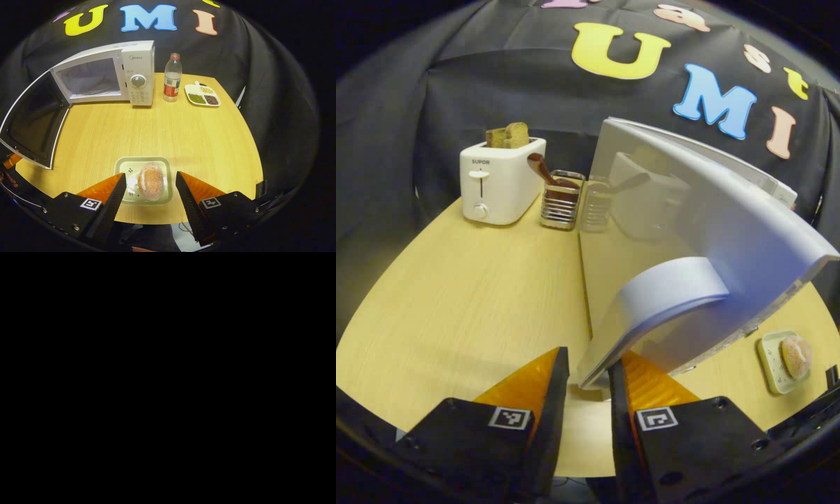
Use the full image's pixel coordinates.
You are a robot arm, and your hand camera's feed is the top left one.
what is distance of the microwave oven seen at column 121, row 75 to the camera Answer: 31.0 cm
Report the depth value at the small square plate seen at column 135, row 164. Answer: 27.4 cm
How far is the spot at column 140, row 108 from where the picture was taken? Answer: 40.7 cm
Q: distance between the tabletop seen at column 198, row 140 and the microwave oven seen at column 121, row 75? Answer: 34.3 cm
In three-dimensional space, how far apart are the spot at column 79, row 179 and the small square plate seen at column 135, row 164? Answer: 18.8 cm
what's the real distance the spot at column 140, row 108 to the spot at column 201, row 147 Answer: 26.2 cm
From where this photo was taken, how far away is the spot at column 186, row 76? Answer: 60.4 cm
